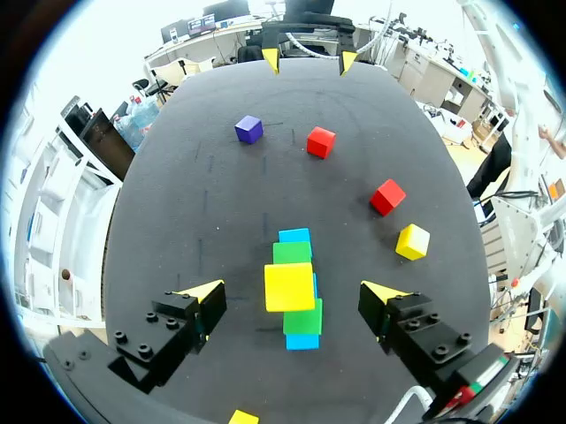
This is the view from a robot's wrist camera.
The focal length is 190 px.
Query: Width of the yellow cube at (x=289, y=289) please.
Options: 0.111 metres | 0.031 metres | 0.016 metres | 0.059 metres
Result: 0.031 metres
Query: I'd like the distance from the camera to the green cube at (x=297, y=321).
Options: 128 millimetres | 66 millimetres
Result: 128 millimetres
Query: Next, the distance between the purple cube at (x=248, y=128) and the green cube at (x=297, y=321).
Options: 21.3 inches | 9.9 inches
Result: 9.9 inches
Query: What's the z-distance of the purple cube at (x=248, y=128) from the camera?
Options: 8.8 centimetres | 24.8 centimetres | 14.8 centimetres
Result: 24.8 centimetres
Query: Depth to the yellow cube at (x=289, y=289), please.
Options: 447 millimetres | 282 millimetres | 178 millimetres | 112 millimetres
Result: 112 millimetres
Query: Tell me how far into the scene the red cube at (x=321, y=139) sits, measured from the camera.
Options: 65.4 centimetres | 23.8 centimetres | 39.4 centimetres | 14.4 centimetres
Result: 23.8 centimetres
